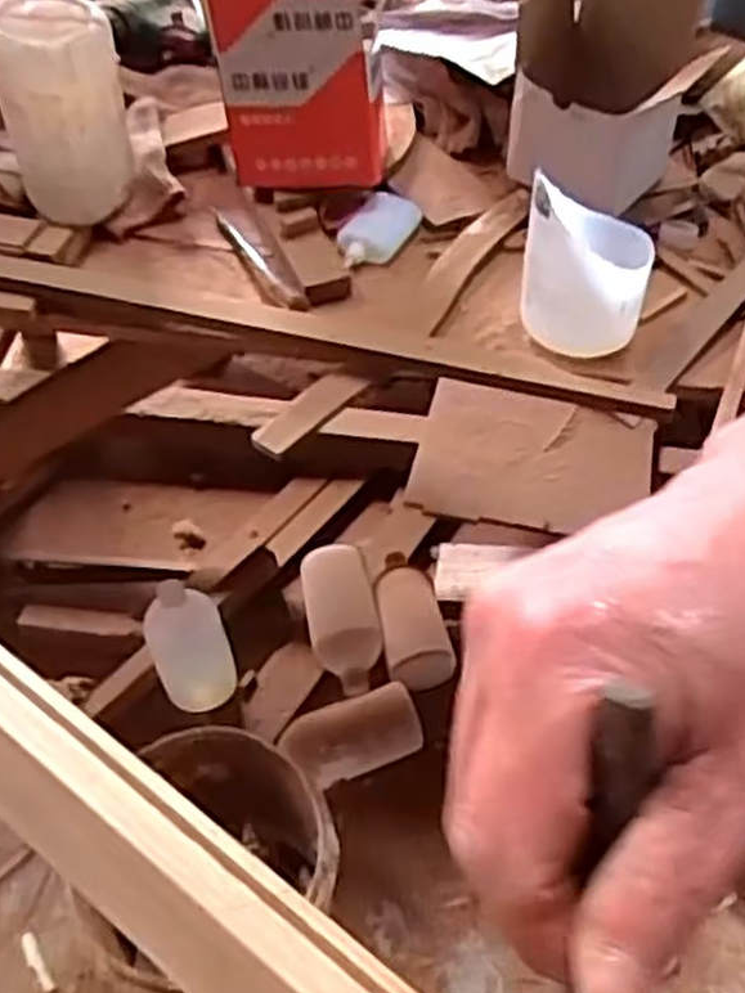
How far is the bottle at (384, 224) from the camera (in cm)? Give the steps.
Edge pixels: (409, 199), (348, 266)
Actual size ≈ 7.8 cm
Size in pixels = sqrt((409 - 348)^2 + (266 - 199)^2) = 91 px
Focal length ≈ 1000 px
Depth = focal length * actual size / size in pixels = 1000 * 7.8 / 91 = 85.7 cm
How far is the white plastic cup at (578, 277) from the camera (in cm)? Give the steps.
Edge pixels: (548, 177), (548, 351)
Actual size ≈ 13.5 cm
Size in pixels = 351 - 177 = 174 px
Depth = focal length * actual size / size in pixels = 1000 * 13.5 / 174 = 77.6 cm
